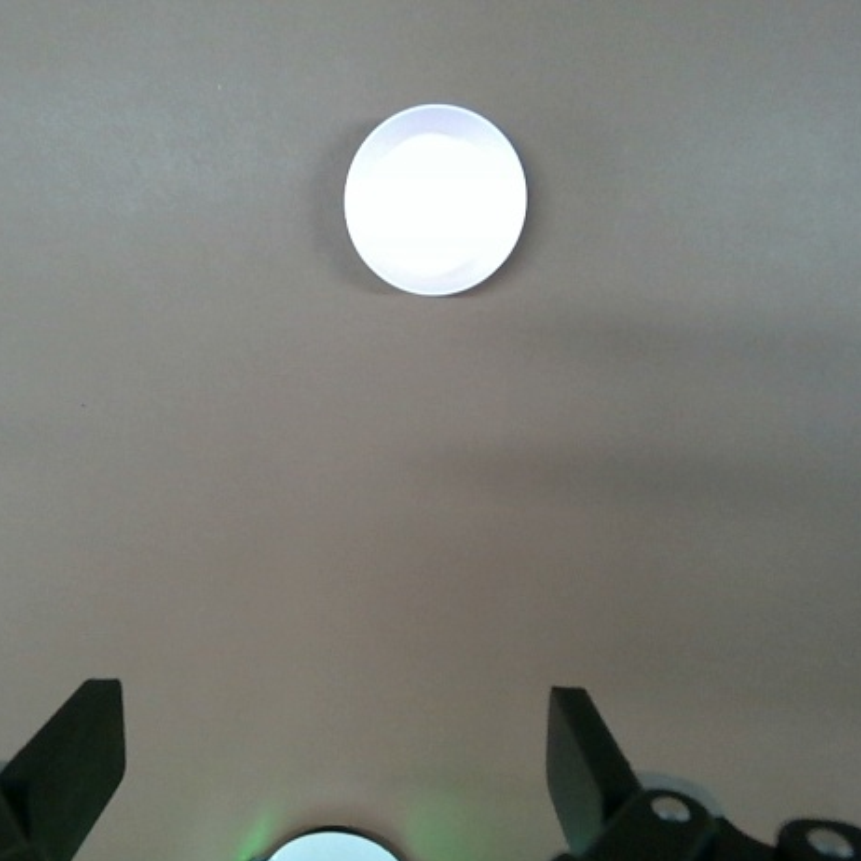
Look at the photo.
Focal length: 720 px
**How far in the gripper's pointing direction does the white bowl at pixel [435, 198] lie beyond the fingertips? Report lengths in cm. Digits only.**
36.8

**How far must the arm move sideways so the gripper is aligned with the white bowl at pixel [435, 198]? Report lengths in cm. Digits only. Positive means left.**
-4.7

